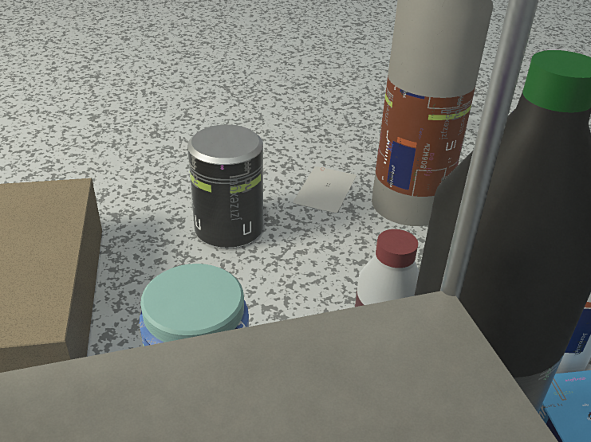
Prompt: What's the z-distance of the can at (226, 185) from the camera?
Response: 0.596 m

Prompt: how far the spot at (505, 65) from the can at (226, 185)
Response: 0.403 m

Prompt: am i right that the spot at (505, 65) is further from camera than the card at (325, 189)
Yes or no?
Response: No

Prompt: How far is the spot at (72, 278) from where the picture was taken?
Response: 0.506 m

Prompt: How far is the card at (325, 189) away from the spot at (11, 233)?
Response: 0.348 m

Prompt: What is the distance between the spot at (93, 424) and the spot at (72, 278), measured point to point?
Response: 0.303 m

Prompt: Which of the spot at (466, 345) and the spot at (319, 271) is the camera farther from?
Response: The spot at (319, 271)

